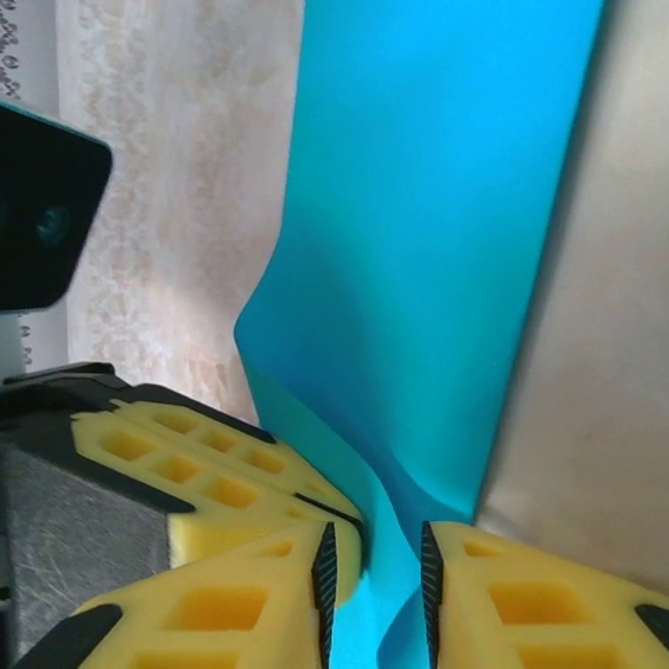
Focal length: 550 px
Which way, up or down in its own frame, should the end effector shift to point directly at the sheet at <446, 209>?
up
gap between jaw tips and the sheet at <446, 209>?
2.5 in
